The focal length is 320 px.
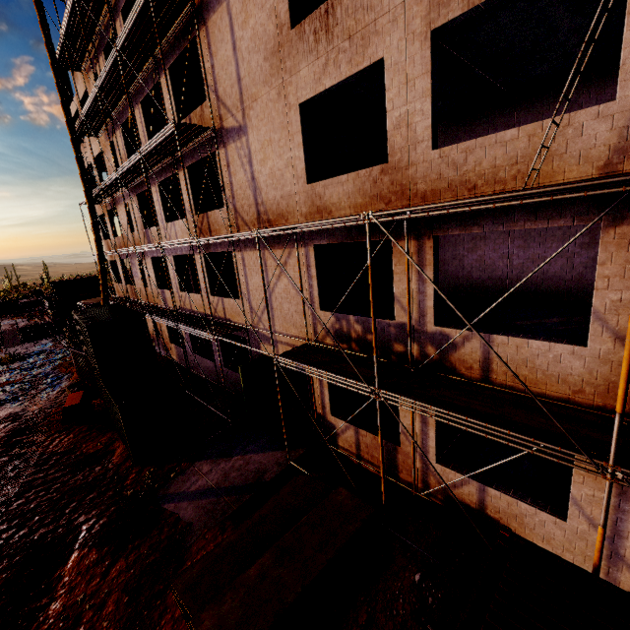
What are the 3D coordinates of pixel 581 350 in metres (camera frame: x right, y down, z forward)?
(4.94, 0.67, 5.85)

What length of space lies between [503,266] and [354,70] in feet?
32.9

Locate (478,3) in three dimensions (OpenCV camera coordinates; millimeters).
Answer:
(2949, -5606, 5668)

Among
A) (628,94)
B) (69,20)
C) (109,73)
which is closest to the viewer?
(628,94)

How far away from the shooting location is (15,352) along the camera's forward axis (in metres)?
30.2

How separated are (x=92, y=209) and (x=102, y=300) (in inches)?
234

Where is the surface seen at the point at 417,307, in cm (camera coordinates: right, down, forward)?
(262, -19, 802)

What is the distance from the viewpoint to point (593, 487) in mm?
6250

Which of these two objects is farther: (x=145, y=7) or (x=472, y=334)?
(x=145, y=7)

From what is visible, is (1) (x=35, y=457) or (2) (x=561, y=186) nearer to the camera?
(2) (x=561, y=186)

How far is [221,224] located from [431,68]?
32.3 feet

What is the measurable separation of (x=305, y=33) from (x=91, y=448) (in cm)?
1742

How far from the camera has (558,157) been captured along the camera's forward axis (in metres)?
5.41

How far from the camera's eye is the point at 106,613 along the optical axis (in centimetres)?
740

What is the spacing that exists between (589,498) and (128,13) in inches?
1055

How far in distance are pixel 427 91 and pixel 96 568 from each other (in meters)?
14.3

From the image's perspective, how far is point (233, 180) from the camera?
1236 cm

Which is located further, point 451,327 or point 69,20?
point 69,20

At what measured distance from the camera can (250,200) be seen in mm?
11906

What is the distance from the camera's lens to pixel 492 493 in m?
7.81

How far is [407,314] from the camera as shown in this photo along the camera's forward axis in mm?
8297

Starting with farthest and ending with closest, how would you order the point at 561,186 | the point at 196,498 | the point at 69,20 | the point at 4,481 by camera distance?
the point at 69,20
the point at 4,481
the point at 196,498
the point at 561,186

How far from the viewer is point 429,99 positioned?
6.64 m
